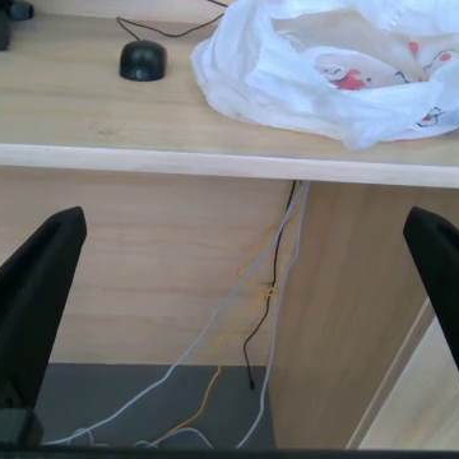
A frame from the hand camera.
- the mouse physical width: 49 mm
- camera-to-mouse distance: 438 mm
